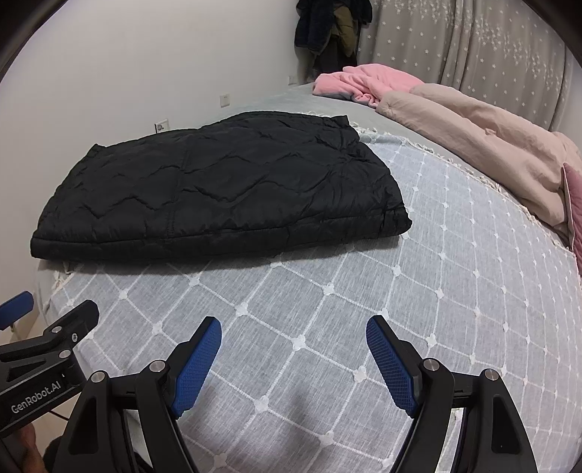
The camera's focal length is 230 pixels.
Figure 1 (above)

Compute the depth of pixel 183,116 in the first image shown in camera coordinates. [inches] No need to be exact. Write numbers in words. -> thirty-nine inches
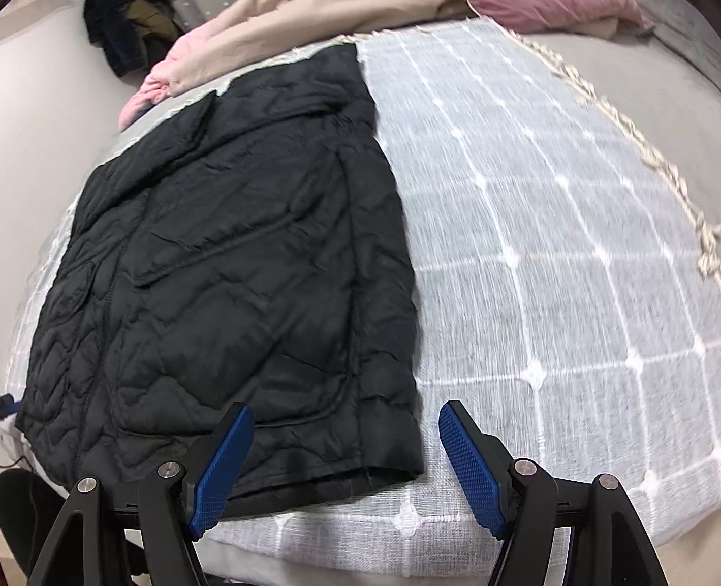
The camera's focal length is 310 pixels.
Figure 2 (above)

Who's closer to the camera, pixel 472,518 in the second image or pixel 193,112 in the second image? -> pixel 472,518 in the second image
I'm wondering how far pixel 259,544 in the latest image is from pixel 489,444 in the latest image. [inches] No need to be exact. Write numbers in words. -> six inches
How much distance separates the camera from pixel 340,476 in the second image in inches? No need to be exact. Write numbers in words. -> five inches
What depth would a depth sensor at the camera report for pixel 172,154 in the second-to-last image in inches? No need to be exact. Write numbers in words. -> twelve inches
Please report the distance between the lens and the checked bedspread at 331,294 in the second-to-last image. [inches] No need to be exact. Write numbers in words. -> ten inches
